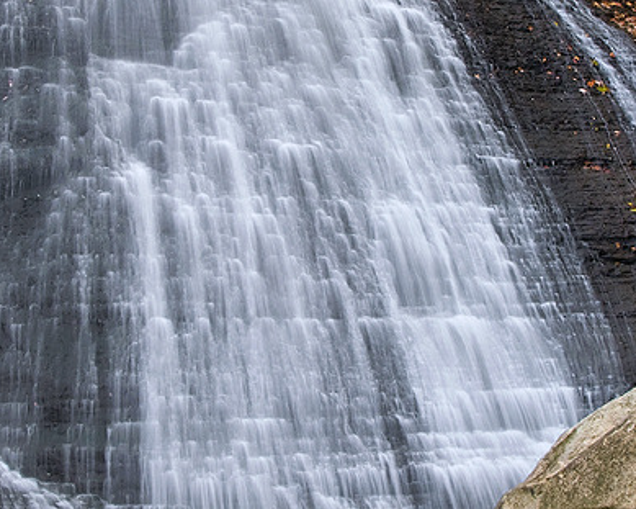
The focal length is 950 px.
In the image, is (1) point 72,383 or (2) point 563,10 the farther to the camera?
(2) point 563,10

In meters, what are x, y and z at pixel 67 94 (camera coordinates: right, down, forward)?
(-2.45, -1.56, 9.04)

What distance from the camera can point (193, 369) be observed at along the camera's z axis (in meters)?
7.91

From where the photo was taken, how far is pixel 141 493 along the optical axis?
715 cm

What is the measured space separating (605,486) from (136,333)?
4918mm

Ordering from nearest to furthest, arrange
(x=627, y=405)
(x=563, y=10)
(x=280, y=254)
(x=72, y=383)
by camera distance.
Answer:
(x=627, y=405) → (x=72, y=383) → (x=280, y=254) → (x=563, y=10)

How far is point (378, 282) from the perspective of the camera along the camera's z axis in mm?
9112

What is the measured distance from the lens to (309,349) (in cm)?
838

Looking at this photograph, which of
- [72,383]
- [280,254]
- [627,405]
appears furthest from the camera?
[280,254]

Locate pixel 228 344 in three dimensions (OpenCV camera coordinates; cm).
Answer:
(-77, 75, 815)

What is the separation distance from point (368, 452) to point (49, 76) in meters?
4.68

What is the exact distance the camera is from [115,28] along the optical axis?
9972 mm

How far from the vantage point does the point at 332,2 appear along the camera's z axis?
37.8ft

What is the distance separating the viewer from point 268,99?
1010 centimetres

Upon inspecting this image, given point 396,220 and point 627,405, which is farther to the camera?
point 396,220

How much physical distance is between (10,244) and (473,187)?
492 centimetres

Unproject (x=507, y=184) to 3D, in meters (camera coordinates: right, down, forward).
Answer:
(2.04, -0.78, 10.58)

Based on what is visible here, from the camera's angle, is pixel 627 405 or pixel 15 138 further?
pixel 15 138

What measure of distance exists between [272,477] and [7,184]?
3.48 meters

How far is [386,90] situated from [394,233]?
2.16m

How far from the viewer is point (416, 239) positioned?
9.56 m

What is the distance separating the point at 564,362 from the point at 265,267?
296 centimetres

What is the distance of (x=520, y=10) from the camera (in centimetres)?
1271
